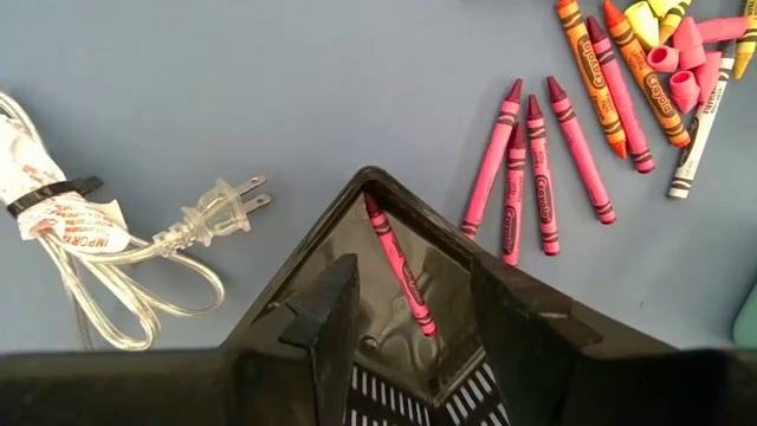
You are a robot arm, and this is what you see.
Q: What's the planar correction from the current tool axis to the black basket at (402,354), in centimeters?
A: right: 0.5, down: 10.6
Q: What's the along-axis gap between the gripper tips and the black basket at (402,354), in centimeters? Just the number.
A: 9.1
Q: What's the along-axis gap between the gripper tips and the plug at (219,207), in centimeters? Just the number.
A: 6.7
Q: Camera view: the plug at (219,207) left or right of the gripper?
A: left
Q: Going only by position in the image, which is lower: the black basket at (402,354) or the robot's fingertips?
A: the black basket at (402,354)
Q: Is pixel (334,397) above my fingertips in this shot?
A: no
